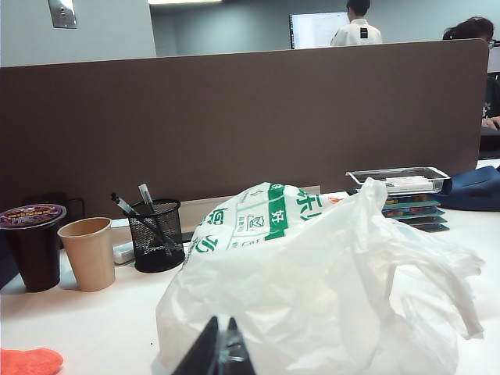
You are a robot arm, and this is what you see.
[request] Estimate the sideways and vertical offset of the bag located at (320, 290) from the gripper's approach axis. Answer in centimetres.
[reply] right 6.7, then down 16.5
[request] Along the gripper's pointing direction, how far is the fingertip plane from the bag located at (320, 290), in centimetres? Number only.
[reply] 18.0
